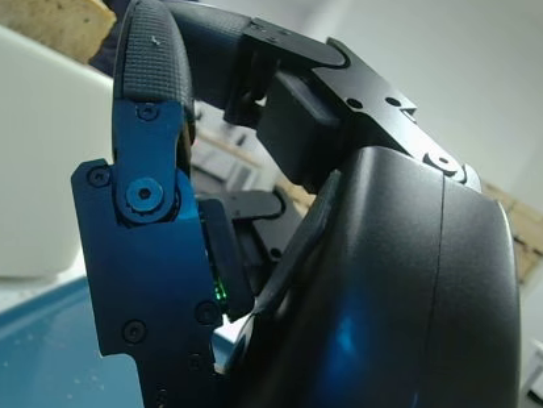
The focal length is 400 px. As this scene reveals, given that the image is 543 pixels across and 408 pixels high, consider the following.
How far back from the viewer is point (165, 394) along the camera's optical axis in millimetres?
66

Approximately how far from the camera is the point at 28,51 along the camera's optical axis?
0.225 m

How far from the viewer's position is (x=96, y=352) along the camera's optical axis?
25.0 cm

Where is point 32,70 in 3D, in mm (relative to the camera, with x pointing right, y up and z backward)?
(-141, 78, -230)

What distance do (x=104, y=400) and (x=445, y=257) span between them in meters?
0.223

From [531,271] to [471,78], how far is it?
1.687m

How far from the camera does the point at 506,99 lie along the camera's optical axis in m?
3.456

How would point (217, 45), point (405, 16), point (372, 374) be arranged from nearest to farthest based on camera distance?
1. point (372, 374)
2. point (217, 45)
3. point (405, 16)

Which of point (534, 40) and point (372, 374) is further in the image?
point (534, 40)

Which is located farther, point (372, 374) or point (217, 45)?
point (217, 45)

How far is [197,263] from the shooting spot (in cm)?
7.0

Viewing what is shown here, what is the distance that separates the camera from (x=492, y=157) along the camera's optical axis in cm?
349.9

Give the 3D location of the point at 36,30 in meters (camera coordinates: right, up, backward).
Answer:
(-0.143, 0.105, -0.240)

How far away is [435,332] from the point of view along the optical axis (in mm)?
58

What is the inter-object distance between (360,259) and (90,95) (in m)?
0.255

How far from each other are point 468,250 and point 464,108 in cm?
378.7

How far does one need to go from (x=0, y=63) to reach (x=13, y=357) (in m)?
0.166

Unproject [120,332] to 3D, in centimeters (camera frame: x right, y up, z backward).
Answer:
(-2.7, -2.3, -6.7)

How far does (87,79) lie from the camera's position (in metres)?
0.257

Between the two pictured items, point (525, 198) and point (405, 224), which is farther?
point (525, 198)

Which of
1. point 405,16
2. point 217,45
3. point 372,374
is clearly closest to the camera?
point 372,374

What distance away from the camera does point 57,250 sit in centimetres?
29.2

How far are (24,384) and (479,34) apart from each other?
12.736ft
